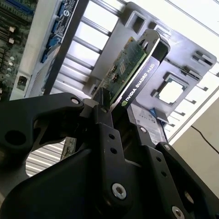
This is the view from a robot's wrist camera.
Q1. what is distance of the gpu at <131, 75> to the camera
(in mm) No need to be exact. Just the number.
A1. 127

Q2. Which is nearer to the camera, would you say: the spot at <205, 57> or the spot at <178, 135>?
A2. spot at <205, 57>

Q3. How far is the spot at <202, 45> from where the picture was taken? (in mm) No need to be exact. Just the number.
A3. 365

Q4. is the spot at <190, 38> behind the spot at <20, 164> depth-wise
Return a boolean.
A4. True

